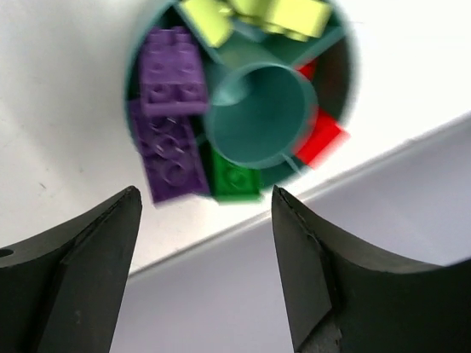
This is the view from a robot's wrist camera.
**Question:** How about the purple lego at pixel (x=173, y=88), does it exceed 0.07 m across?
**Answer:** no

